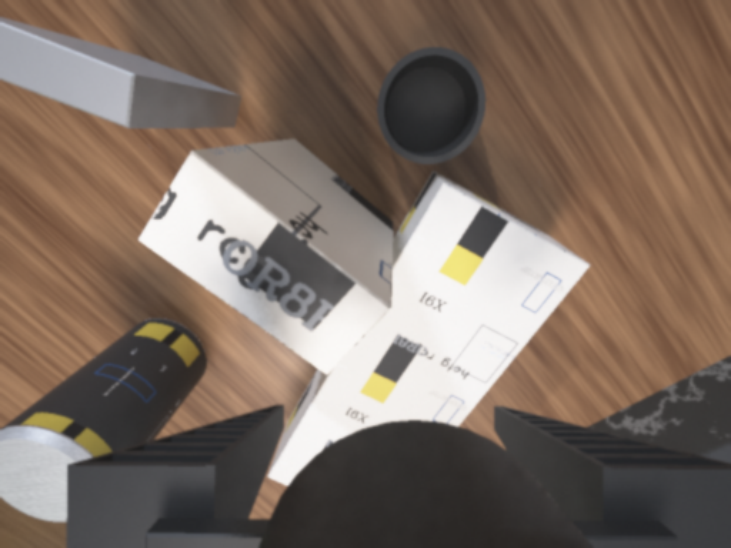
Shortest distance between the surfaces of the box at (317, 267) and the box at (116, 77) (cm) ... 3.4
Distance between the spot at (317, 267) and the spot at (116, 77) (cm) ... 10.2
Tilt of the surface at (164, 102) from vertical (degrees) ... 0
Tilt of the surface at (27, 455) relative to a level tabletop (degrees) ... 0
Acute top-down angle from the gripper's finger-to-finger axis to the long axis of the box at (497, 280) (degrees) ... 62
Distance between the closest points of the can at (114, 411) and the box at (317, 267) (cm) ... 12.8
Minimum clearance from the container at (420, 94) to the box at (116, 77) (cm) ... 8.6
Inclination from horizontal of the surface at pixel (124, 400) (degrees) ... 90
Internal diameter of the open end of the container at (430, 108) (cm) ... 4.9
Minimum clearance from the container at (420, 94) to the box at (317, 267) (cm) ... 3.6
